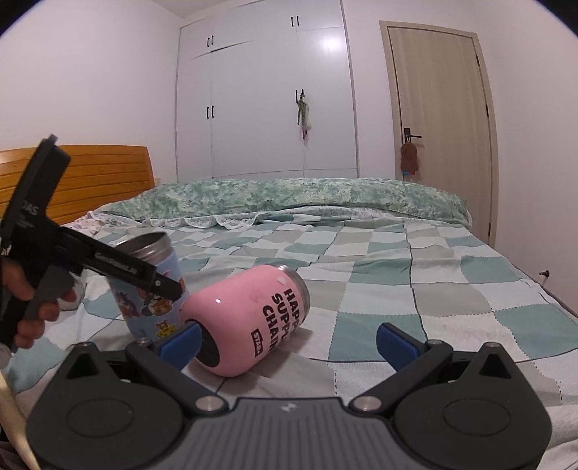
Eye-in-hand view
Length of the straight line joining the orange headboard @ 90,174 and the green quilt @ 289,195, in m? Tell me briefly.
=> Roughly 1.47 m in a straight line.
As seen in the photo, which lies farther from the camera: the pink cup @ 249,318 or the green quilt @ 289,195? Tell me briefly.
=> The green quilt is the farther one.
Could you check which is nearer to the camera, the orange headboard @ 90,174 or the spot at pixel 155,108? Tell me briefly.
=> Pretty sure it's the orange headboard @ 90,174.
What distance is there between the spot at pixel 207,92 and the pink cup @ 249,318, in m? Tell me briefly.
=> About 2.65 m.
